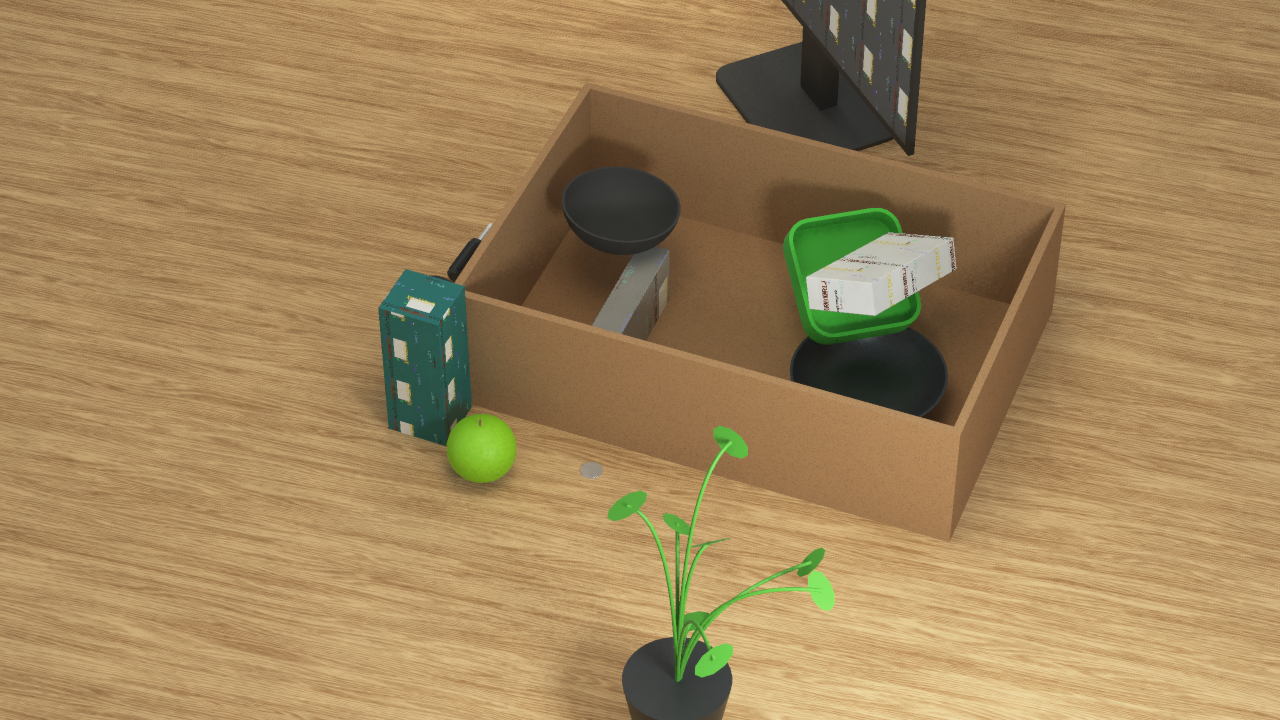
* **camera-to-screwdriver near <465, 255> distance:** 3.67 m
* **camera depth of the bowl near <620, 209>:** 3.62 m
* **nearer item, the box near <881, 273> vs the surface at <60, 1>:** the box near <881, 273>
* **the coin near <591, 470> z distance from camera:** 3.44 m
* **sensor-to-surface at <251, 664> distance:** 3.24 m
